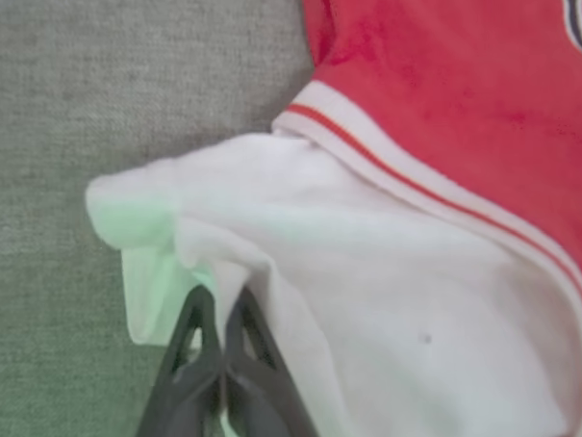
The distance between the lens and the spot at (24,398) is 10.4cm.
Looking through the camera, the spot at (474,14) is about 15.7cm away.
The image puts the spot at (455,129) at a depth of 14.9cm.
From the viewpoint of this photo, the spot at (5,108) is 10.6cm away.
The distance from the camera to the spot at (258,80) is 12.9cm.
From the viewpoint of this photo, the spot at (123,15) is 11.9cm away.
